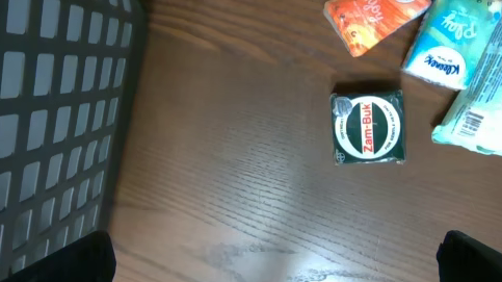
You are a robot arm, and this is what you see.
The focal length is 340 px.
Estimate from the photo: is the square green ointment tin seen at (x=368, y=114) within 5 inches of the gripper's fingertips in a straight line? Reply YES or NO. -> NO
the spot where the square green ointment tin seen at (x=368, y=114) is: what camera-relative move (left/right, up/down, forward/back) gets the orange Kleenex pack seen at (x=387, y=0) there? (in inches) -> 0 inches to the left, 4 inches down and 1 inch forward
